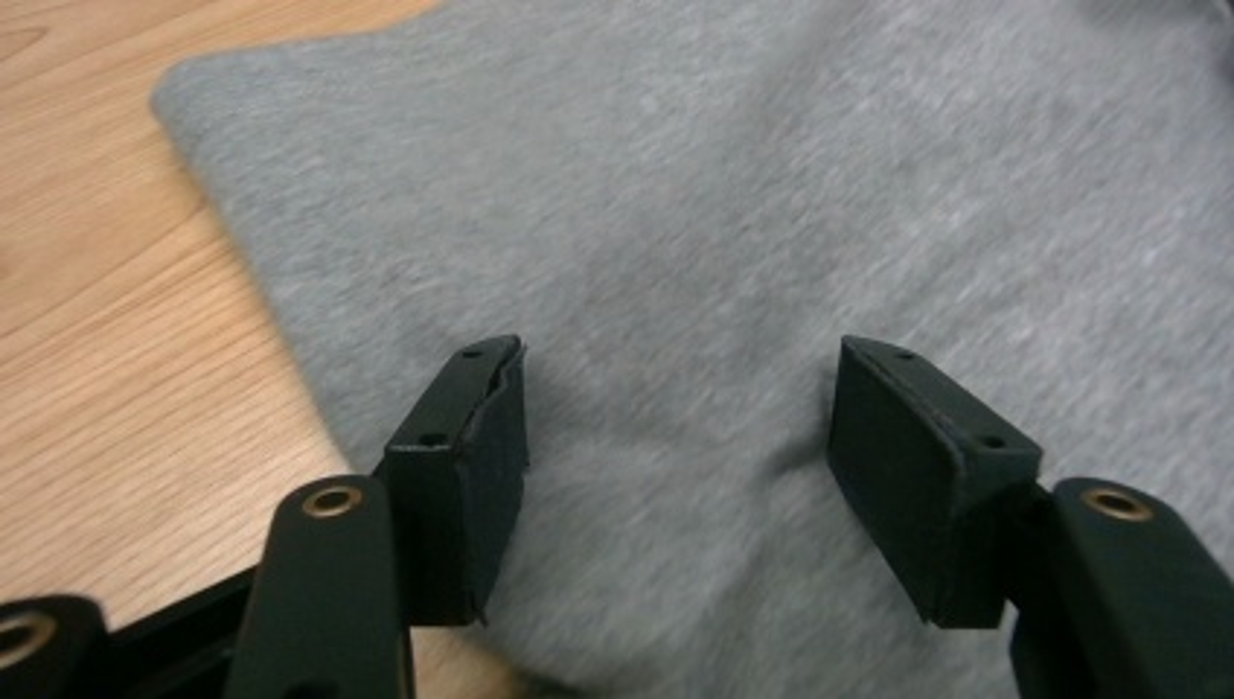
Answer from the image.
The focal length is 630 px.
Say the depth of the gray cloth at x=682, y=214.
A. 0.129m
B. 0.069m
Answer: A. 0.129m
